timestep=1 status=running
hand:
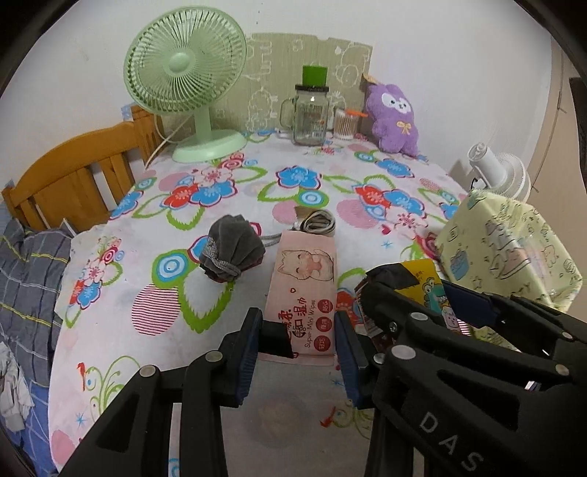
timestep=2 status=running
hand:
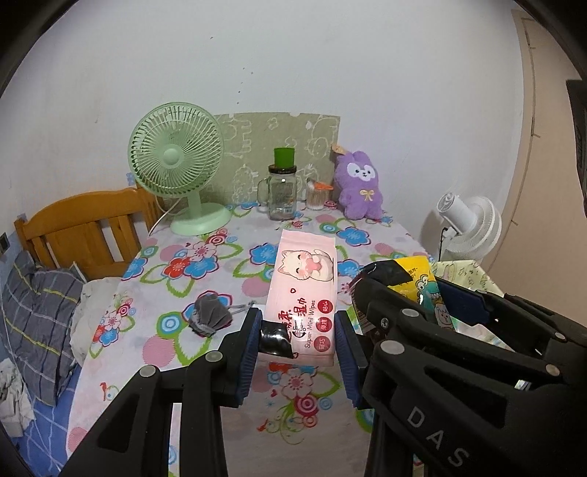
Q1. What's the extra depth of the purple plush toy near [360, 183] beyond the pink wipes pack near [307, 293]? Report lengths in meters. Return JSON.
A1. {"result_m": 0.466}

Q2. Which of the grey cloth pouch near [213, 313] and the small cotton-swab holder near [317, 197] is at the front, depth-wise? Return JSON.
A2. {"result": "grey cloth pouch"}

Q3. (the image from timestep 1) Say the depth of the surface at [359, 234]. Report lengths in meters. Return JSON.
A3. {"result_m": 0.263}

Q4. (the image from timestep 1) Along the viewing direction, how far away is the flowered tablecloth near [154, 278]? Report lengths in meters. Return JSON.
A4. {"result_m": 0.205}

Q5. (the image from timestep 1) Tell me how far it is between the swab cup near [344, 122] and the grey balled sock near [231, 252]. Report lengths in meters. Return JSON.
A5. {"result_m": 0.473}

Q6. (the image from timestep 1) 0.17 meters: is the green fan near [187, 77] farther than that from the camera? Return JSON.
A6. {"result": true}

